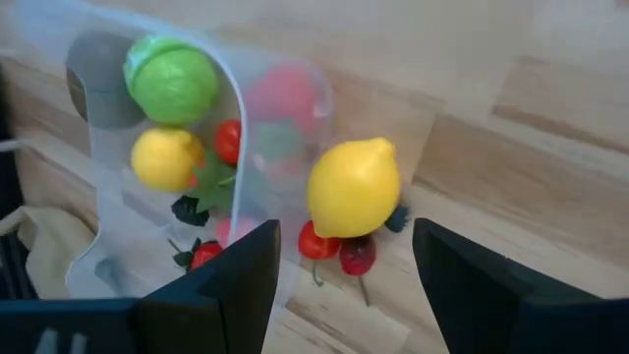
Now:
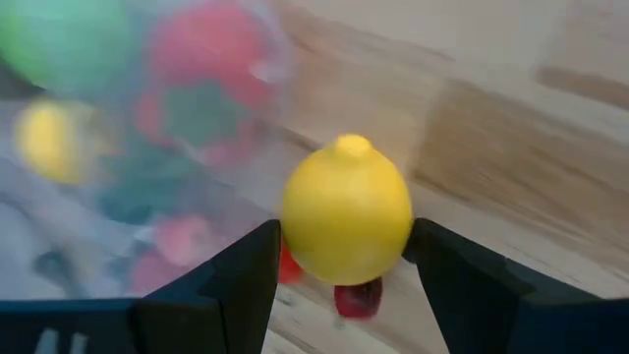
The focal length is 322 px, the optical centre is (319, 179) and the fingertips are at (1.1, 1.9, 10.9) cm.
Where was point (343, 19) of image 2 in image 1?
[368, 75]
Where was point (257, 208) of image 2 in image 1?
[298, 212]
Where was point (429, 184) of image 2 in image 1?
[424, 185]
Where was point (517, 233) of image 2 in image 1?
[488, 219]
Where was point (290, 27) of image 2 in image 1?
[332, 80]
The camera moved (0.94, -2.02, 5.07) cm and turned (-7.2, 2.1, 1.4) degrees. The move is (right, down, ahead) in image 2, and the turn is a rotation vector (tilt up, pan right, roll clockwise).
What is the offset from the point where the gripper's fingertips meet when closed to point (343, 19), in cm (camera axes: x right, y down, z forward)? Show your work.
In image 1: (368, 75)
Lens distortion: small
Without the rotation = (368, 75) rotated by (7.2, -2.1, -1.4) degrees = (355, 28)
Disparity in x = 355 - 343 = 12 px
Pixels from centre = 355 - 319 = 36 px
Depth = (focal length * move right - pixels from centre * move ahead) / disparity = (322 * 0.94 - 36 * 5.07) / 12 = (302.68 - 182.52) / 12 = 120.16 / 12 = 10.0 cm
Right of the camera = (x - centre x) * depth / focal length = (343 - 319) * 10.0 / 322 = 0.7 cm
Down from the camera = (y - centre y) * depth / focal length = (19 - 179) * 10.0 / 322 = -5.0 cm
From the fingertips = (right, down, depth) - fingertips = (0.7, -5.0, 10.0) - (1.1, 1.9, 10.9) = (-0.4, -6.9, -0.9) cm
Between the fingers? no
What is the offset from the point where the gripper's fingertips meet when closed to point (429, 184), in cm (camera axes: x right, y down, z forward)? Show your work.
In image 1: (424, 185)
Lens distortion: small
Without the rotation = (424, 185) rotated by (7.2, -2.1, -1.4) degrees = (411, 142)
Disparity in y = 142 - 184 = -42 px
Pixels from centre = 142 - 179 = -37 px
Depth = (focal length * move down - pixels from centre * move ahead) / disparity = (322 * (-2.02) - (-37) * 5.07) / (-42) = (-650.44 - (-187.59)) / (-42) = -462.85 / (-42) = 11.0 cm
Right of the camera = (x - centre x) * depth / focal length = (429 - 319) * 11.0 / 322 = 3.8 cm
Down from the camera = (y - centre y) * depth / focal length = (184 - 179) * 11.0 / 322 = 0.2 cm
From the fingertips = (right, down, depth) - fingertips = (3.8, 0.2, 11.0) - (1.1, 1.9, 10.9) = (2.7, -1.7, 0.1) cm
Between the fingers? maybe
